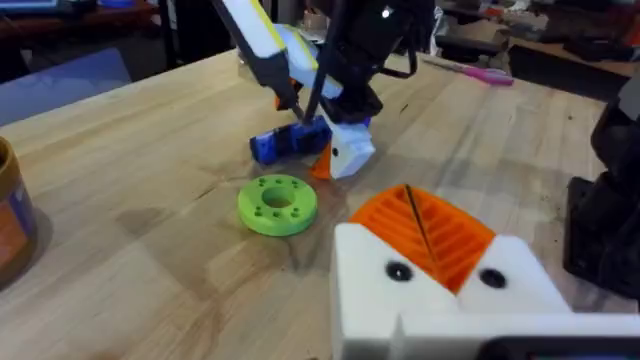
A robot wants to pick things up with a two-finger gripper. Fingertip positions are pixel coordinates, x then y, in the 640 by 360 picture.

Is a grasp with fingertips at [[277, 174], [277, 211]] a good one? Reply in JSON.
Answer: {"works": true}

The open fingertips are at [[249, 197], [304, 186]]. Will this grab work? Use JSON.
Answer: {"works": false, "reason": "finger_hits_object"}

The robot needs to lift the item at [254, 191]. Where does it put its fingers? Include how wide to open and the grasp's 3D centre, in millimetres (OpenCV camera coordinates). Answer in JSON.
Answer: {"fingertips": [[223, 205], [284, 205]], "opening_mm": 69, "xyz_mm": [-72, 24, 415]}

